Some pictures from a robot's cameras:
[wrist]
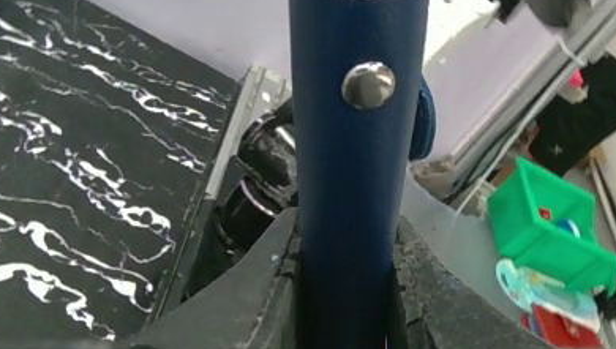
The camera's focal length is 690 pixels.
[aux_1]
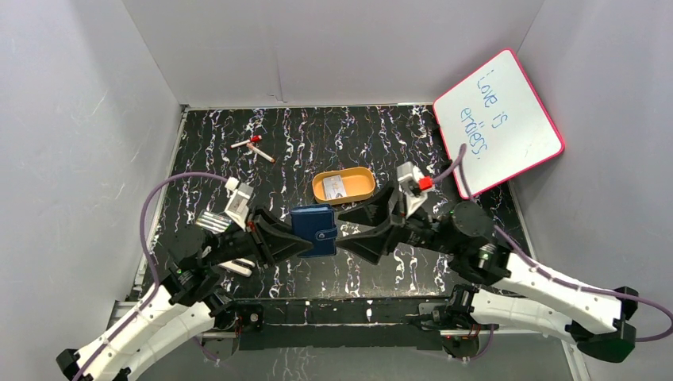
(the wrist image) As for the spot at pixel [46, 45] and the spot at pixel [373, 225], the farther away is the spot at pixel [46, 45].
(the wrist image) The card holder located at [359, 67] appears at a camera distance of 8 cm.
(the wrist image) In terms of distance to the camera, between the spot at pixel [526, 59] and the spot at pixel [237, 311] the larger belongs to the spot at pixel [526, 59].
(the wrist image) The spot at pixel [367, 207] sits 10 cm from the camera.
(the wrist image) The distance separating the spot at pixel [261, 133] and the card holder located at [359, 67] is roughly 45 cm.
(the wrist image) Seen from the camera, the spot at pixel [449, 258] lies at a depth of 79 cm.
